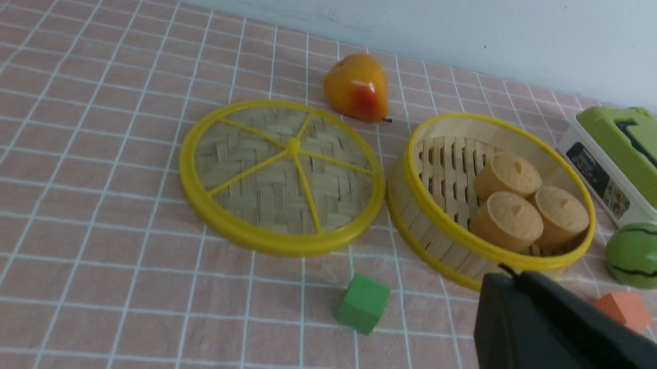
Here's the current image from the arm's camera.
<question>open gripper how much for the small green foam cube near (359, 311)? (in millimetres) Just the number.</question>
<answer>36</answer>
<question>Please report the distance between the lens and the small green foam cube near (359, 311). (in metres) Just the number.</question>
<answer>0.403</answer>
